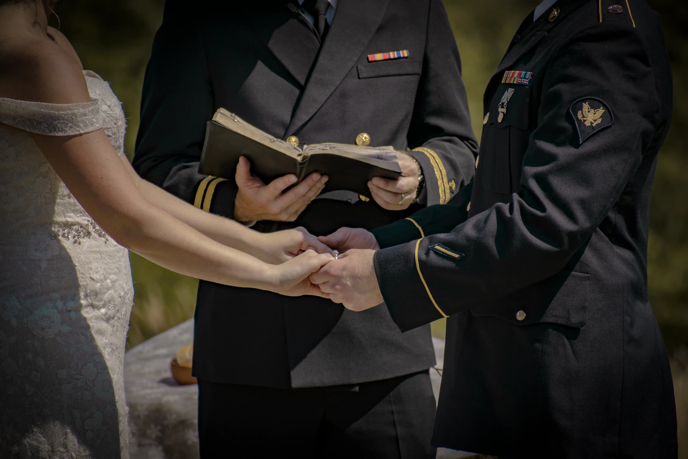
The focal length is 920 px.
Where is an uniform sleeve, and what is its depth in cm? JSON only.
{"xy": [546, 186], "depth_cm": 150.2}
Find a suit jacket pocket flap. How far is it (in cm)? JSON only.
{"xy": [545, 303], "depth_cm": 154.8}
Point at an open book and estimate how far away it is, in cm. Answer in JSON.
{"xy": [292, 156], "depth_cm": 175.9}
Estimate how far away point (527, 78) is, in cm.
158.2
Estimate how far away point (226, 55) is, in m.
1.954
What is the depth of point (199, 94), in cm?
195.7
